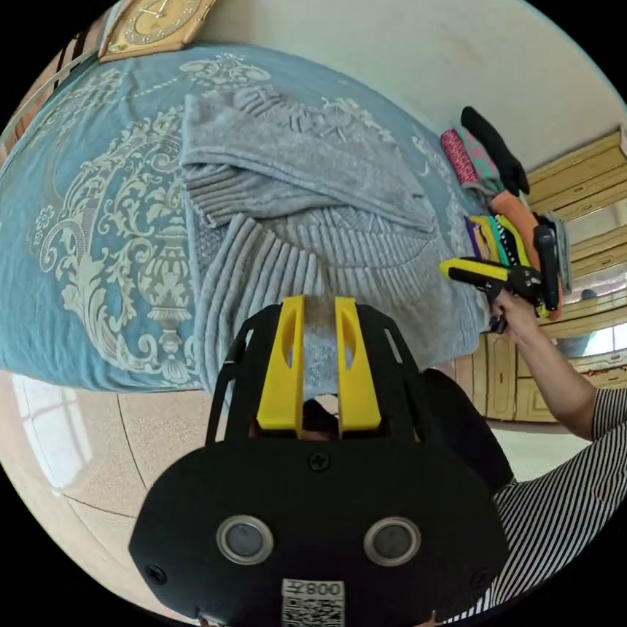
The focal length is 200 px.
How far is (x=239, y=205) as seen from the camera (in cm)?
21.9

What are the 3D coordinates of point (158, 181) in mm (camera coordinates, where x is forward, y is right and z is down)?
(198, -218, -181)

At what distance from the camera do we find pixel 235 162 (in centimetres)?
21.6

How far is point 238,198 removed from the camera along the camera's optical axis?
22.1 centimetres

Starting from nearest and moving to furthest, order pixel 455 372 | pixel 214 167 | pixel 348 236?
1. pixel 214 167
2. pixel 348 236
3. pixel 455 372

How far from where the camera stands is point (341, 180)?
29.6cm

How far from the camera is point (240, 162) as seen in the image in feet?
0.717

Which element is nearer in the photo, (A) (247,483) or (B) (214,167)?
(A) (247,483)

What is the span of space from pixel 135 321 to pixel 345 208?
0.342 m

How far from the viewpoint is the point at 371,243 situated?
1.030 feet

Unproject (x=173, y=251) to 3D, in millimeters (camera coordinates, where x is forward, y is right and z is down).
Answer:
(201, -166, -72)

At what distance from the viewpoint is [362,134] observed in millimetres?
394

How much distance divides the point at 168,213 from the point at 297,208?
0.567 ft

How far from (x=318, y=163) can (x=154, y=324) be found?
0.338 meters

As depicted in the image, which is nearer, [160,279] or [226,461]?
[226,461]

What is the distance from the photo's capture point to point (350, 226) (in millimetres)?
313

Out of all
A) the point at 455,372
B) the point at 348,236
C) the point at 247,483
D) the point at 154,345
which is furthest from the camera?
the point at 455,372

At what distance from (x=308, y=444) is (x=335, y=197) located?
324 mm

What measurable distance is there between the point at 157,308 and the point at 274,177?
0.229 m

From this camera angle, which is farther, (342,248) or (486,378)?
(486,378)

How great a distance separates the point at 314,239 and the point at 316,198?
0.066 meters

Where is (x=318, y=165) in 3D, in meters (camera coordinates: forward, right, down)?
(0.288, 0.007, -0.246)

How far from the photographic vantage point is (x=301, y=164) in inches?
10.72
